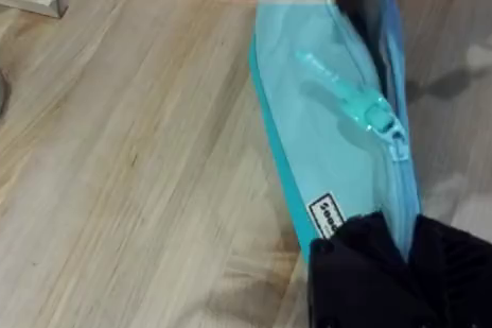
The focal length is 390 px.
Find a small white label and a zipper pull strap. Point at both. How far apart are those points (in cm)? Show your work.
Small white label: pixel (323, 208), depth ≈ 20.9 cm
Zipper pull strap: pixel (366, 106), depth ≈ 19.0 cm
Gap across the image ≈ 5.4 cm
Depth gap = 20.9 − 19.0 = 1.9 cm
Straight-line distance = √(gap across the image² + depth gap²) = √(5.4² + 1.9²) = 5.7 cm
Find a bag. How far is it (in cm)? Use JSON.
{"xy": [326, 63], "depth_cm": 20.5}
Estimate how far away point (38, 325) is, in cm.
26.5
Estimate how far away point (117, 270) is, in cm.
27.3
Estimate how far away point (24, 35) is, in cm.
34.3
